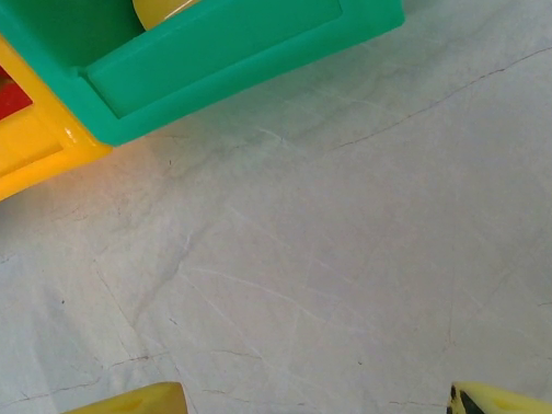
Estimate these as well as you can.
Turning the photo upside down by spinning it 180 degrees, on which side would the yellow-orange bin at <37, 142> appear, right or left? Right
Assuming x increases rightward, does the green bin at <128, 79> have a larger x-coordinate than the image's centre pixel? No
